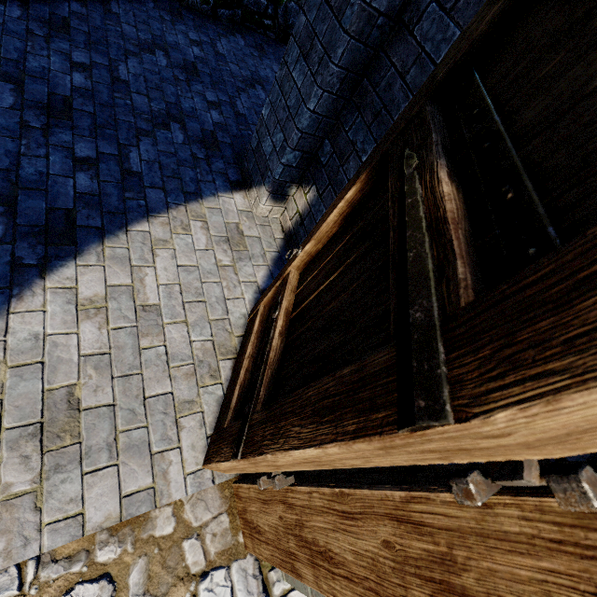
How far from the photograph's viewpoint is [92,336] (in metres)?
2.18

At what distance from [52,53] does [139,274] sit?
289 centimetres

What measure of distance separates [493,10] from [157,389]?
2.62 m

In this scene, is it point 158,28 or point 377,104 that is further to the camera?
point 158,28

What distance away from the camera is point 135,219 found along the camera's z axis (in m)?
2.78

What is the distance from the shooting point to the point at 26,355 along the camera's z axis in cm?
195

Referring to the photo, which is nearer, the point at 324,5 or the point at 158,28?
the point at 324,5

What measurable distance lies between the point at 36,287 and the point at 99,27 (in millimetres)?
3825

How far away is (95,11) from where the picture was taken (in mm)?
3930

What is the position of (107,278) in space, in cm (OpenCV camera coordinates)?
(-154, -16, 242)

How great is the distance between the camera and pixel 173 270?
2715 millimetres

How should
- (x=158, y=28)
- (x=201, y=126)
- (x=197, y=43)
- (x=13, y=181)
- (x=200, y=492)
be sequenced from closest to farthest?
(x=200, y=492)
(x=13, y=181)
(x=201, y=126)
(x=158, y=28)
(x=197, y=43)

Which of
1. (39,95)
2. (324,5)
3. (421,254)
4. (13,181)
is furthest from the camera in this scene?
(39,95)

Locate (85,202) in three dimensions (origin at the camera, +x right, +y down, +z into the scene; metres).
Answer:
(-1.88, -0.84, 2.63)

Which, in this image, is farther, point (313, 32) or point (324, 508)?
point (313, 32)

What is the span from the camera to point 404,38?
6.67 feet

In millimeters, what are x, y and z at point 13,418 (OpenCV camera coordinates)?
(-1708, 718, 1789)

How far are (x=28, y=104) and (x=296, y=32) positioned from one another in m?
2.59

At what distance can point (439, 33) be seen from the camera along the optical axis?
5.99 feet

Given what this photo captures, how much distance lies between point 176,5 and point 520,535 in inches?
290

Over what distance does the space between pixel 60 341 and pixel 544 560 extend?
261 centimetres

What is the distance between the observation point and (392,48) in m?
2.12

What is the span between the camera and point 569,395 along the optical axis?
37cm
